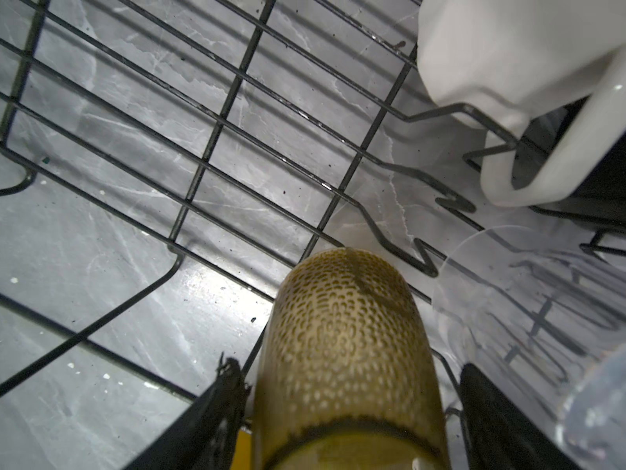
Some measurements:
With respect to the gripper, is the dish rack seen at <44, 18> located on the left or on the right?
left
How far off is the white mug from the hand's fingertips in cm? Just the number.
11.5
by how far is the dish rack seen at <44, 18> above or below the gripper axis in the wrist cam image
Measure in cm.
up 12.1
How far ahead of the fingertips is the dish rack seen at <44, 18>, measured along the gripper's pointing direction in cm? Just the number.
13.6
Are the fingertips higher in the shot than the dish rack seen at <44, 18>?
no
